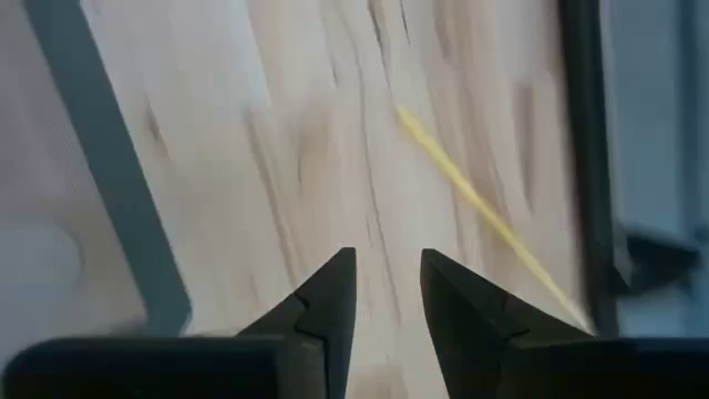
How much farther into the scene does the spot at (530, 20) lie than the spot at (286, 37), in millimeters? No need to be exact.
=> 42mm
Kindly provide the distance between the thin yellow stick at pixel (486, 216) and the spot at (417, 88). In millimeters, please. No need to be exact.
=> 117mm
Compute the depth of the thin yellow stick at pixel (486, 216) in camera coordinates. In millimeters, please. No need to be exact.
=> 289mm
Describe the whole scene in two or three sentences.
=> A blurry view looks down on a pale wooden surface with darker grain streaks, with a thin yellow stick-like object lying on it. Two black gripper fingers reach in from the bottom edge. A grey-edged object is partly visible on the left, and a black-edged object with a bluish-grey area is on the right.
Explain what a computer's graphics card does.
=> It processes and produces the images that are shown on the screen.
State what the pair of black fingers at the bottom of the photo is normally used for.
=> Gripping and picking up objects
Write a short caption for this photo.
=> Gripper above a thin yellow stick on wood
